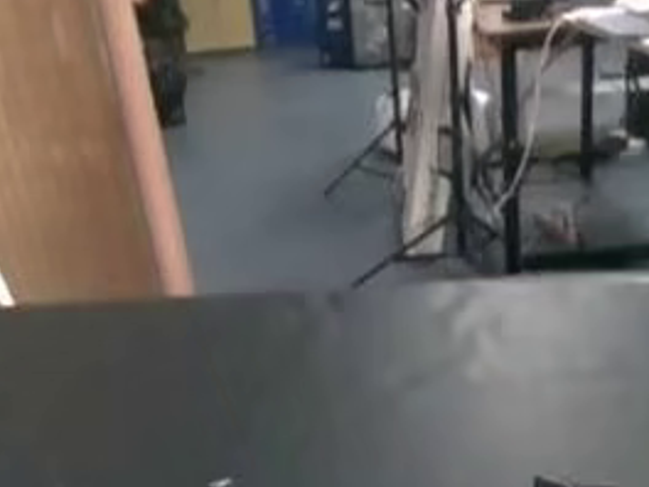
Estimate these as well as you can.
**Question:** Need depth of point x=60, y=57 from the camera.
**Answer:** I'd estimate 1.900 metres.

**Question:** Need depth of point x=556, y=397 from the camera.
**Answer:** I'd estimate 0.438 metres.

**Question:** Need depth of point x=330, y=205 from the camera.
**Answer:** I'd estimate 3.384 metres.

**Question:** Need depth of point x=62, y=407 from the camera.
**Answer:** I'd estimate 0.491 metres.

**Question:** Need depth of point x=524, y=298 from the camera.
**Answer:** I'd estimate 0.552 metres.

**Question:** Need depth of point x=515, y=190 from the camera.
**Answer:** I'd estimate 2.226 metres.

